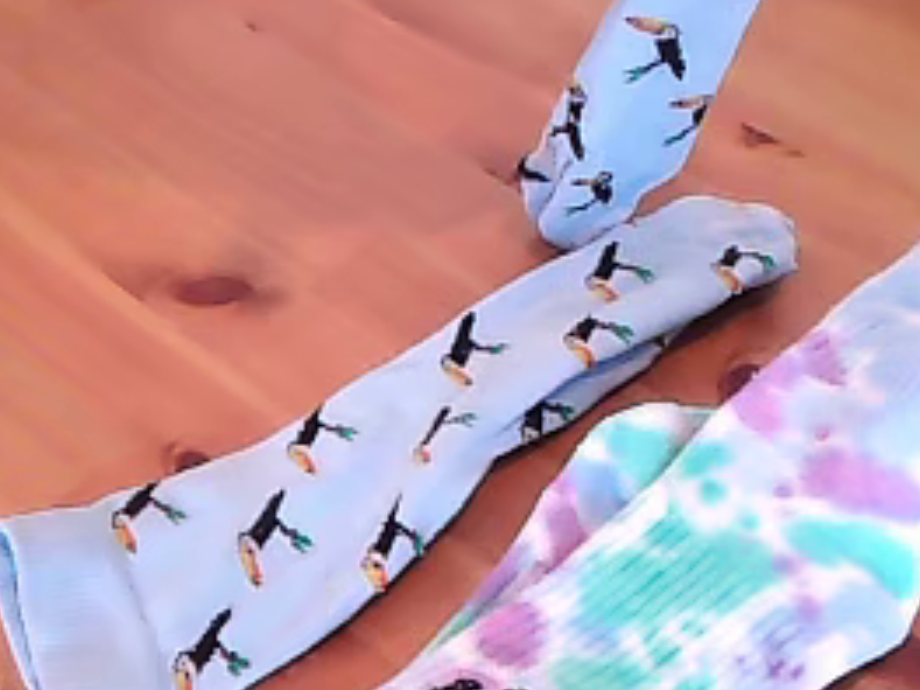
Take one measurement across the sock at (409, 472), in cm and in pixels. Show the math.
Physical span ≈ 23.1 cm
Opposite edges: (14, 660), (656, 356)
Span in pixels = √((656 - 14)² + (660 - 356)²) = 710 px
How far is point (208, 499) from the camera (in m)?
0.478
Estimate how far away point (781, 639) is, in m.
0.431
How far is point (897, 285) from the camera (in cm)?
50.0
